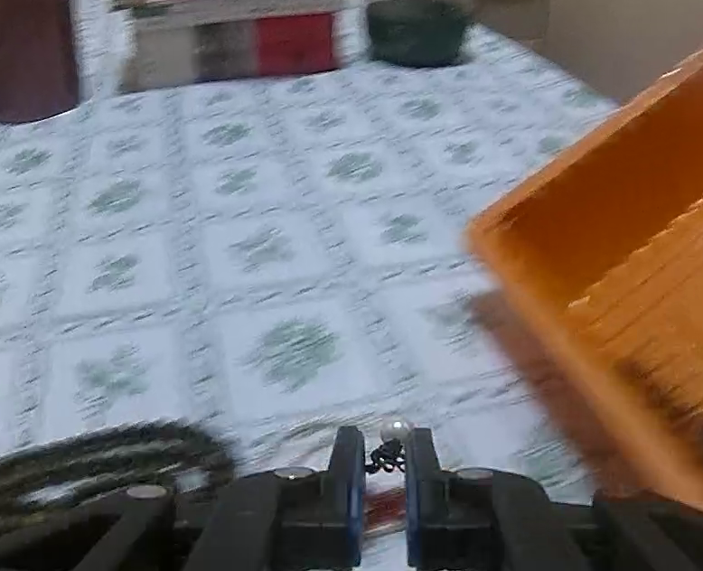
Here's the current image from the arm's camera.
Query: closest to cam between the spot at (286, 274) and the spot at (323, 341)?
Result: The spot at (323, 341)
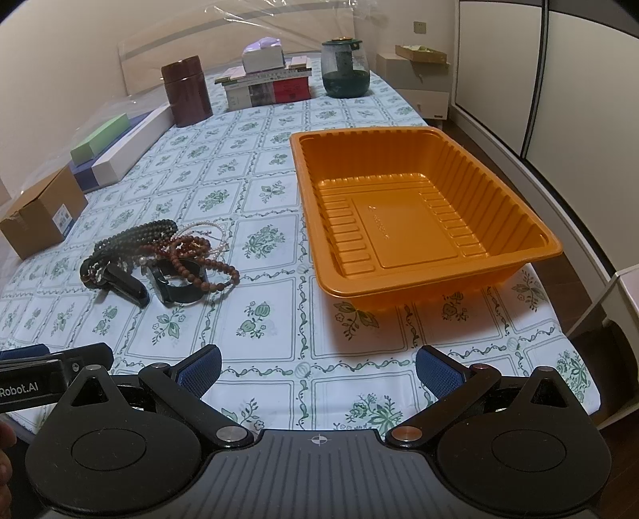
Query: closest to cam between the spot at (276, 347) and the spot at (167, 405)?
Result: The spot at (167, 405)
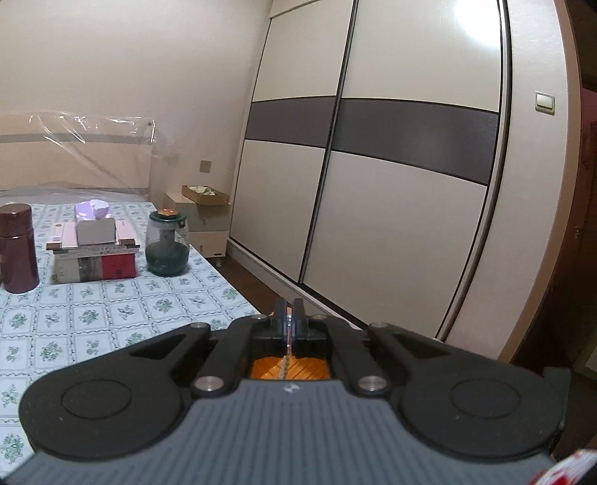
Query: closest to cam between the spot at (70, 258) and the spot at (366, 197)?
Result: The spot at (70, 258)
